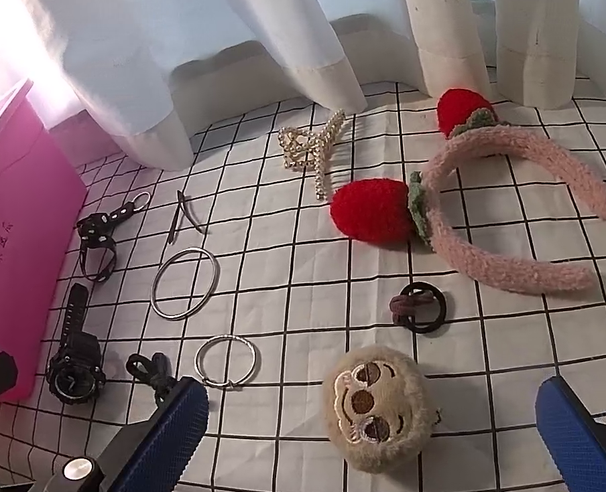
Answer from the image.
Operator: If you measured from the camera, how much farther would the spot at <61, 225> be than the spot at <391, 21>? In millimeters, please. Roughly is fine.
Robot: 82 millimeters
Operator: If you measured from the camera, how much farther would the spot at <118, 134> be than the spot at <482, 24>? In millimeters, please. Roughly is fine.
Robot: 68 millimeters
Operator: If you measured from the camera, how much farther would the spot at <510, 29> be than the spot at <506, 490>? In millimeters, please. Roughly is fine.
Robot: 108 millimeters
Operator: If I'm looking through this camera, how far away is the spot at <398, 336>? In millimeters, please. Roughly is fine.
Robot: 267 millimeters
Operator: How far off is the spot at <506, 490> from the spot at <510, 29>? In millimeters, please. Roughly is fine.
Robot: 361 millimeters
